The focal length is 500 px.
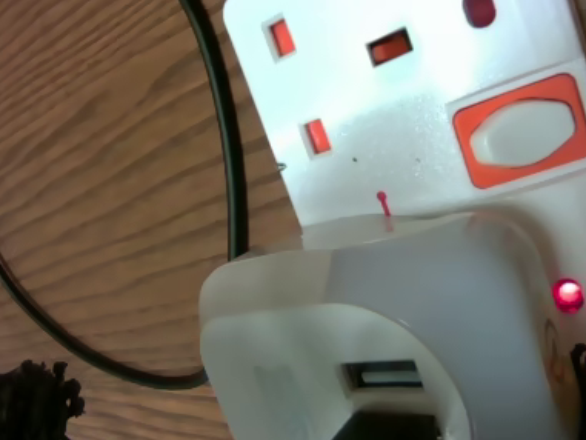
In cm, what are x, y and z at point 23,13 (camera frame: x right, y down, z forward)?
(-10.2, -7.8, 18.9)

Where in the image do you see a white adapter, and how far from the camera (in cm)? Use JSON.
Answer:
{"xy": [376, 337], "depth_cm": 7.5}

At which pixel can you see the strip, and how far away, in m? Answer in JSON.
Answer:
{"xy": [437, 43], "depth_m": 0.088}

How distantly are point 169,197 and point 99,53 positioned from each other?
0.056m

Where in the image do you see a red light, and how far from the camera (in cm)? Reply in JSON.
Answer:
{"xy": [571, 297], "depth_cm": 9.1}

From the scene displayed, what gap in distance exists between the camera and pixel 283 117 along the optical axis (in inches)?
4.38

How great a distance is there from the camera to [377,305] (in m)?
0.074

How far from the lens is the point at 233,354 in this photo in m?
0.094

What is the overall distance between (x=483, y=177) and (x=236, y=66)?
0.272 feet

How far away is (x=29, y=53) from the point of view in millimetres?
195

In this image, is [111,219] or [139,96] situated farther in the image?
[111,219]

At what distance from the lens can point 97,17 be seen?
0.169 meters

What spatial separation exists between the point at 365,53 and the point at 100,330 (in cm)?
18.7

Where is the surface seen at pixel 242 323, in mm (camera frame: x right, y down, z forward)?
(-9, 18, 90)

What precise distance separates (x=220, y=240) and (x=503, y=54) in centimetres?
11.2

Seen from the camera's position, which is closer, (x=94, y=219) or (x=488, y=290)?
(x=488, y=290)

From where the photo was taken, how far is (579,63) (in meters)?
0.083

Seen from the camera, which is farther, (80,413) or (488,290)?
(80,413)

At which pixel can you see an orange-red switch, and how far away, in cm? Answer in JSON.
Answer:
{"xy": [525, 131], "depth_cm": 8.6}

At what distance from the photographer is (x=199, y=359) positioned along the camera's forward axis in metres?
0.197

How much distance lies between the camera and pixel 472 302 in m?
0.070
